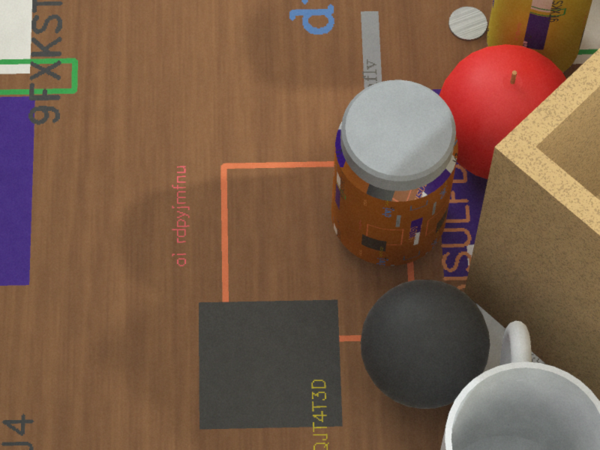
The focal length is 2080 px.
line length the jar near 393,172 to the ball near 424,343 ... 8.7 cm
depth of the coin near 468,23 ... 119.4 cm
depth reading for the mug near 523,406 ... 104.4 cm
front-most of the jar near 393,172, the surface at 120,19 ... The jar near 393,172
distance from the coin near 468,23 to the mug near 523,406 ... 25.6 cm
